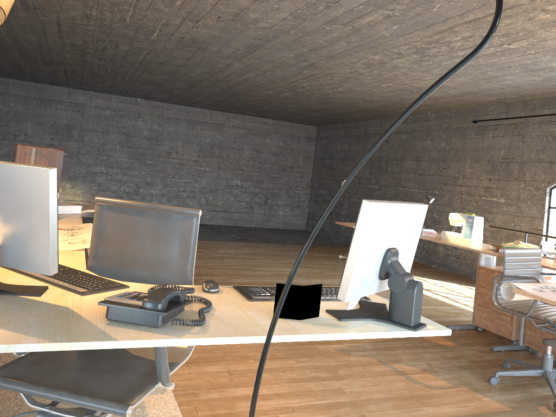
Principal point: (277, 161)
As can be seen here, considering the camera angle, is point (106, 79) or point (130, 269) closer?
point (130, 269)

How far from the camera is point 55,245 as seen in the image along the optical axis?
1.37 meters

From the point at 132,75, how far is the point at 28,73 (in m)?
2.29

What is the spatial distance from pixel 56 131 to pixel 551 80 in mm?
8709

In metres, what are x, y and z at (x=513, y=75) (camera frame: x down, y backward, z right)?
(-0.93, -5.14, 2.52)

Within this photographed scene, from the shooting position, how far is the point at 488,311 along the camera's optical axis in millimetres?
4106

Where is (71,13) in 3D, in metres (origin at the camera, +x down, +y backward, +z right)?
(-1.43, -4.61, -1.98)

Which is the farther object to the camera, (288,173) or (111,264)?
(288,173)

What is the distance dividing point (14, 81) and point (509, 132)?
29.2 feet

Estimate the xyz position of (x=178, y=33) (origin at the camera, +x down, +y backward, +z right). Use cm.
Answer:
(-131, -492, -102)

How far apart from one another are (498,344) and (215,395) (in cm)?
255

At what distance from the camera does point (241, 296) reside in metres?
1.68

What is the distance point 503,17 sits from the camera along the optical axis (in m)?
3.55

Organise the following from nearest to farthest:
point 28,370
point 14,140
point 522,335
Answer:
point 28,370
point 522,335
point 14,140

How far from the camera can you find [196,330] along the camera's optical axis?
1274 mm

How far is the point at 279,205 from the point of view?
38.1 ft

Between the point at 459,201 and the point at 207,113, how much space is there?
19.4 feet

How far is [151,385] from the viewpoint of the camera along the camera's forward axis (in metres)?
1.48

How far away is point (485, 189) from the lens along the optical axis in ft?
22.5

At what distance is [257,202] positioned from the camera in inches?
449

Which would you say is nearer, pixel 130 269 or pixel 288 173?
pixel 130 269

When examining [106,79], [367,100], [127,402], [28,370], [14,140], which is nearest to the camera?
[127,402]

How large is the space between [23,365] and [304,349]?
214 cm
